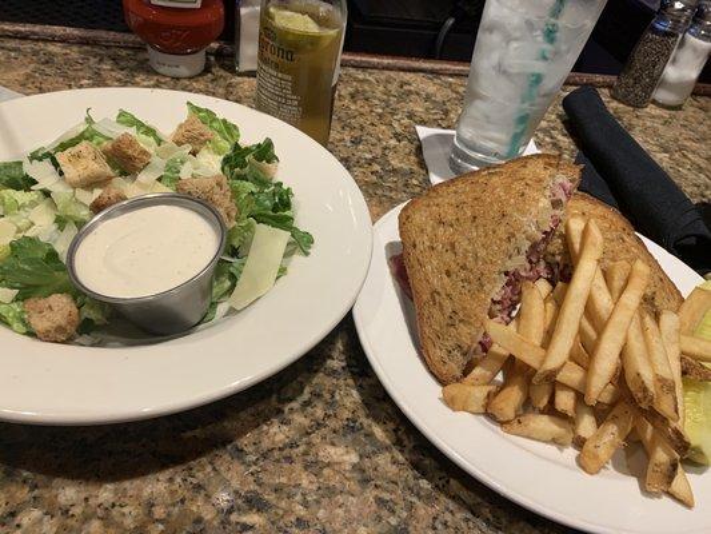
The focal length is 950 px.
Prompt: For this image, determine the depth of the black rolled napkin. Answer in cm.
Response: approx. 60.5 centimeters

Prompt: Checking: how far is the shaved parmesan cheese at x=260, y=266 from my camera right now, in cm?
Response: approx. 44.6 centimeters

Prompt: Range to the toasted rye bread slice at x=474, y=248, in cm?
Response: approx. 46.7 centimeters

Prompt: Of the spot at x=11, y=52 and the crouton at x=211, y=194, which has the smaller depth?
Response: the crouton at x=211, y=194

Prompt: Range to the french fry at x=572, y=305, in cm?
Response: approx. 43.0 centimeters

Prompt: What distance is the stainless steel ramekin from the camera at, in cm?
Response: approx. 41.4 centimeters

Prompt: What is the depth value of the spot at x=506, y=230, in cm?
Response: approx. 46.2 centimeters

